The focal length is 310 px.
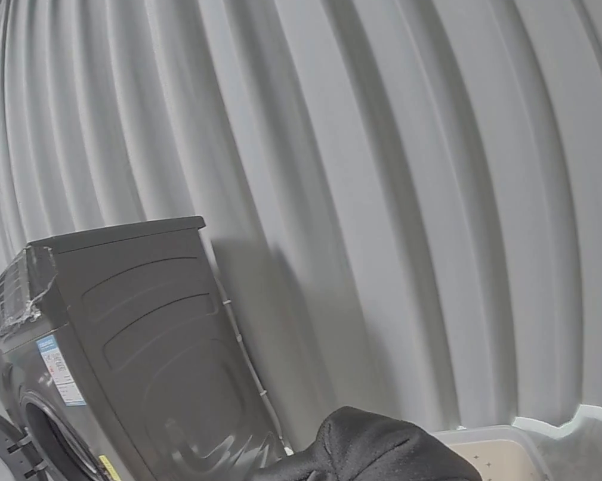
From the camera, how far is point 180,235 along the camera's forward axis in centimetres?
66.8

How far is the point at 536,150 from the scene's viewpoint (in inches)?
22.97

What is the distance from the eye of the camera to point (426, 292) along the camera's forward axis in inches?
28.65

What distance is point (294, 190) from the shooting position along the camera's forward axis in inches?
31.60

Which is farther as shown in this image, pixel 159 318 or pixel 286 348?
pixel 286 348

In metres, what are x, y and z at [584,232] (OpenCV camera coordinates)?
(0.691, -0.055, 0.585)

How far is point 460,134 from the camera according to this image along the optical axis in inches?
25.56

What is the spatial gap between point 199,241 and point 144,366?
321 millimetres

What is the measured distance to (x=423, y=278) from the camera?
72.8cm

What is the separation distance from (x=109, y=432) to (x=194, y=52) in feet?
3.234

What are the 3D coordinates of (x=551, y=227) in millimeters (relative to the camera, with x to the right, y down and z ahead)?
(567, -54, 582)

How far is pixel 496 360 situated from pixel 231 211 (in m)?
0.816

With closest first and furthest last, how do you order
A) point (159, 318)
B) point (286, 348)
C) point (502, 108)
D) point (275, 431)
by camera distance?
point (159, 318)
point (502, 108)
point (275, 431)
point (286, 348)

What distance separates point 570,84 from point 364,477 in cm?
90.6

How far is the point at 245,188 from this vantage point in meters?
0.901

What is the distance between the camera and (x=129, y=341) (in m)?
0.466

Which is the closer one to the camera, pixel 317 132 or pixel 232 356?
pixel 232 356

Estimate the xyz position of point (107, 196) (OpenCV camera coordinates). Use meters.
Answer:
(-0.662, -0.171, 1.003)

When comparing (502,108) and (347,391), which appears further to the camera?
(347,391)

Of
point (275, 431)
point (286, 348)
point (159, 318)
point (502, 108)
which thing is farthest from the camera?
point (286, 348)

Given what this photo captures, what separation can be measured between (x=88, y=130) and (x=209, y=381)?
38.90 inches

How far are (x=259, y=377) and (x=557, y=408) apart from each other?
862 mm

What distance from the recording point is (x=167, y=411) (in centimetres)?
47.4
